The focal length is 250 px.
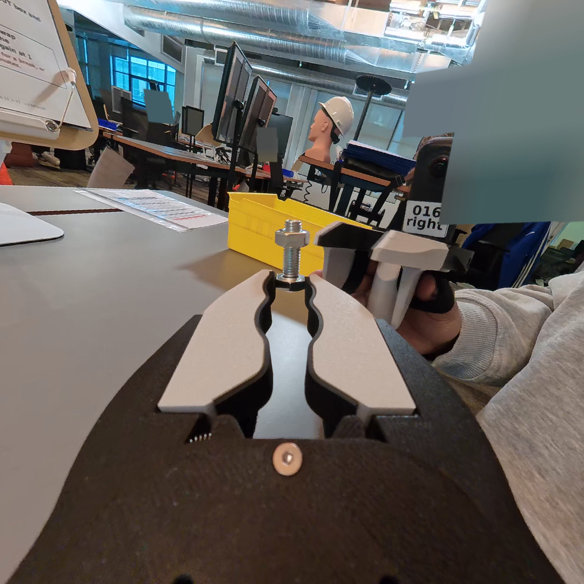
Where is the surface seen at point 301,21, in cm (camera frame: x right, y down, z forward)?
(15.4, -420.9, 381.6)

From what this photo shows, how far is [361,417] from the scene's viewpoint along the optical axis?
0.063 m

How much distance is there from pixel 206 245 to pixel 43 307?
275mm

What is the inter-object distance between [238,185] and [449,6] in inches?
135.13

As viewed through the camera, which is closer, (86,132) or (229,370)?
(229,370)

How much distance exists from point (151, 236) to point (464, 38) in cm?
478.6

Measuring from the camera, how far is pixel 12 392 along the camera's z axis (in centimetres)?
15.8

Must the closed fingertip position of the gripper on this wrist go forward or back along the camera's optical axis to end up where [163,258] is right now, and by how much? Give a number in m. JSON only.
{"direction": "forward", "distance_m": 0.236}

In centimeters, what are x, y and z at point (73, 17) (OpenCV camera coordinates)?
(-437.1, -547.7, 489.4)

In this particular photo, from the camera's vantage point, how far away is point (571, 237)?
402.6cm

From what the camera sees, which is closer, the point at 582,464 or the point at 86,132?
the point at 582,464

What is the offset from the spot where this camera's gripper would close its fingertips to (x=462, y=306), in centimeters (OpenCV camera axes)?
(19.6, 2.6, 13.6)

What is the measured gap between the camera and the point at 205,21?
484.9 centimetres

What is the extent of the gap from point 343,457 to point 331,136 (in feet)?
6.236

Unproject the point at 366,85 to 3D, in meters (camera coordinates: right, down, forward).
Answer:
(0.827, -2.300, 2.735)

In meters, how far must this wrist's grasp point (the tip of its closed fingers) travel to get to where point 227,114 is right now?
1.170

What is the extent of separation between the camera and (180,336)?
0.085 meters

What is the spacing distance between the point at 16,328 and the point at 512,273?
2.598 metres

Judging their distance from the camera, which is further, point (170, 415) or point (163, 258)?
point (163, 258)

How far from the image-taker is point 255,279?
4.60 inches

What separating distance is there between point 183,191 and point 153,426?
500.0 centimetres

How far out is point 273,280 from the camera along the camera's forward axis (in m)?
0.127

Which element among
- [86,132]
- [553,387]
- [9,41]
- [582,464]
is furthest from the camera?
[86,132]

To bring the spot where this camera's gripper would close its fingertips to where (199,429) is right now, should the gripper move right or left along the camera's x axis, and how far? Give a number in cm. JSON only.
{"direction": "left", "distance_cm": 2.1}

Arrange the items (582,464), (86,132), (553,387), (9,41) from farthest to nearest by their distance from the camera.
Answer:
1. (86,132)
2. (9,41)
3. (553,387)
4. (582,464)

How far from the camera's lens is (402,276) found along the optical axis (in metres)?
0.144

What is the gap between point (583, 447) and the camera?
0.159m
